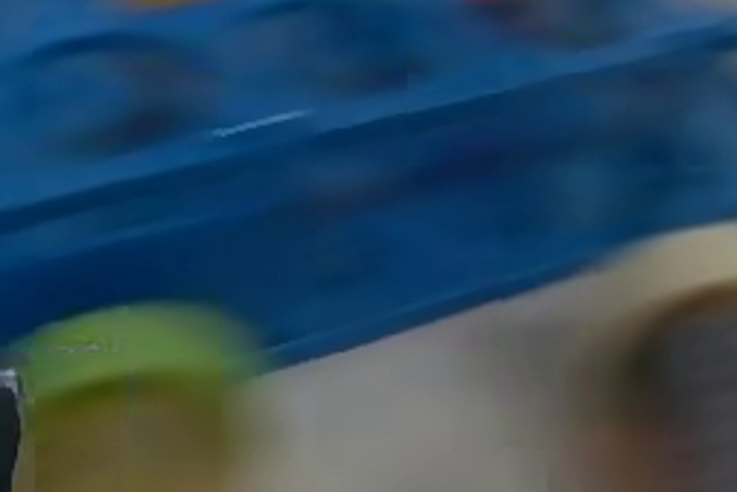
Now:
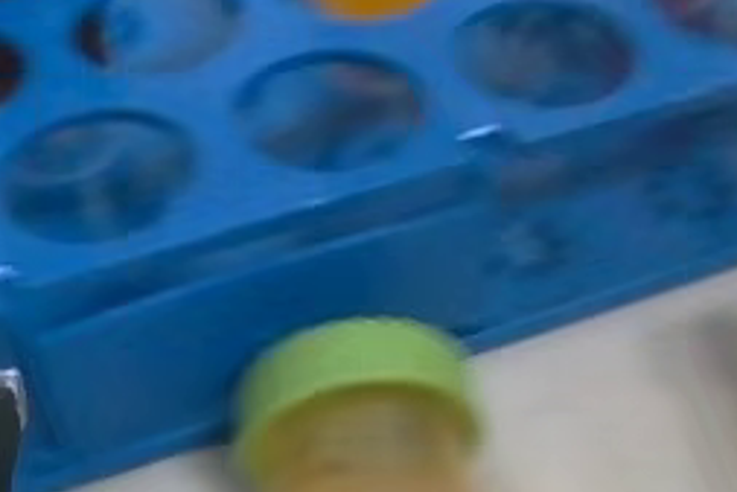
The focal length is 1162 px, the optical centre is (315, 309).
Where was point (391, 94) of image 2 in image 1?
[182, 84]
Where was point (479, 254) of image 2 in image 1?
[273, 256]
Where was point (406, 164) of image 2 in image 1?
[189, 149]
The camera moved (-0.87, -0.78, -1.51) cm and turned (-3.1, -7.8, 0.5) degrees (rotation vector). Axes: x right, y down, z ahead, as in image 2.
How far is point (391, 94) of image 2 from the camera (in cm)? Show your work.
In image 1: (182, 84)
Lens distortion: small
With the camera's turn undone = (182, 84) rotated by (3.1, 7.8, -0.5) degrees = (338, 20)
Parallax in y = 20 - 94 = -74 px
Pixels from centre = 20 - 309 = -289 px
Depth = (focal length * move down - pixels from centre * move ahead) / parallax = (1162 * (-0.78) - (-289) * (-1.51)) / (-74) = (-906.36 - 436.39) / (-74) = -1342.75 / (-74) = 18.1 cm
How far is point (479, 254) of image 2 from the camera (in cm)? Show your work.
In image 1: (273, 256)
Lens distortion: small
With the camera's turn undone = (273, 256) rotated by (3.1, 7.8, -0.5) degrees = (431, 192)
Parallax in y = 192 - 254 = -62 px
Pixels from centre = 192 - 309 = -117 px
Depth = (focal length * move down - pixels from centre * move ahead) / parallax = (1162 * (-0.78) - (-117) * (-1.51)) / (-62) = (-906.36 - 176.67) / (-62) = -1083.03 / (-62) = 17.5 cm
